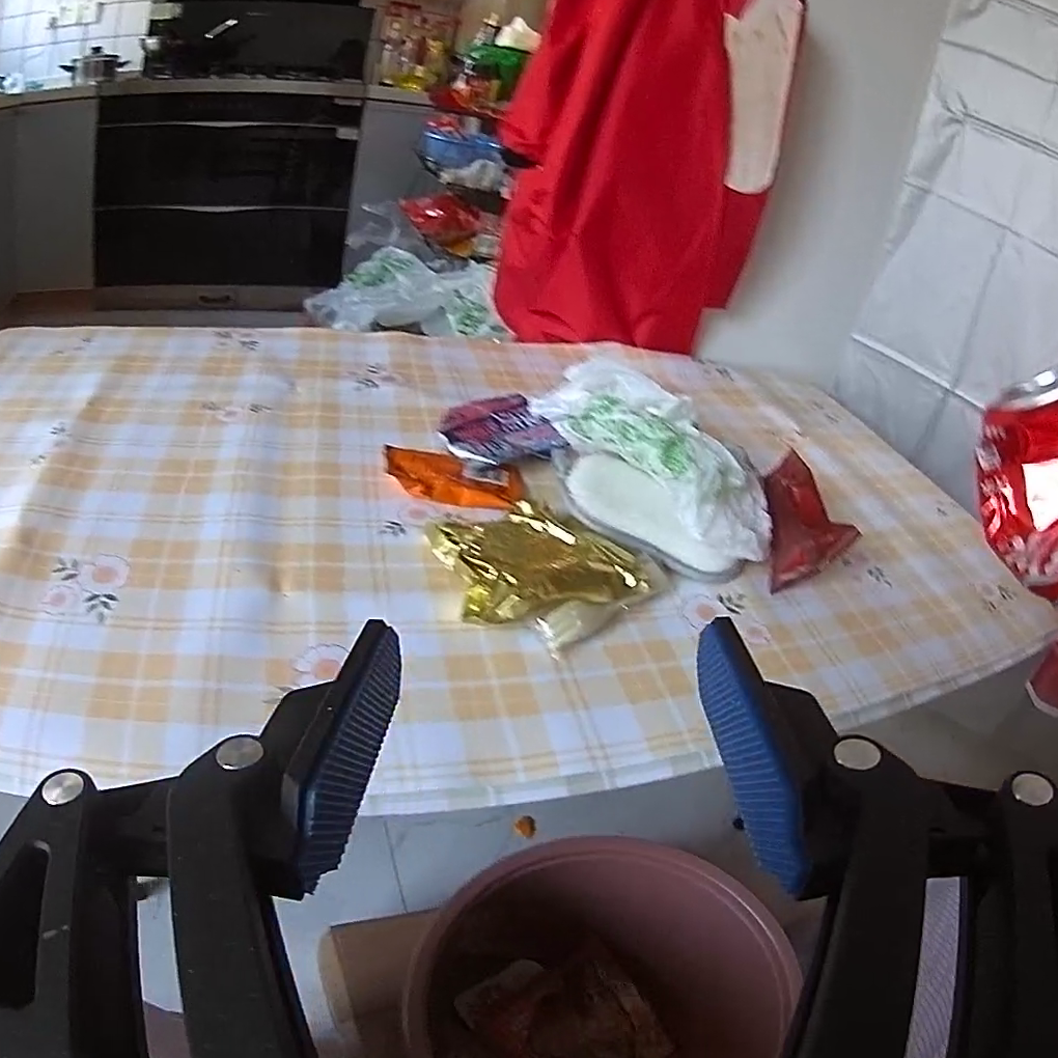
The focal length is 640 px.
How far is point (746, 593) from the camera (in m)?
0.476
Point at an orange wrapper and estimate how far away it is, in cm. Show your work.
Position in the image: (447, 479)
Endpoints: (386, 467), (522, 494)
Size in the image = √((522 − 386)² + (494 − 467)²) = 139 px
Real size ≈ 11.3 cm
Depth = focal length × real size ÷ size in the image = 640 × 11.3 ÷ 139 = 52.0 cm
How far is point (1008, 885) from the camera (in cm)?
4.7
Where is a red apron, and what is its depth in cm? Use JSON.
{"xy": [649, 105], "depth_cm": 67.6}
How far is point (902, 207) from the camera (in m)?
0.849
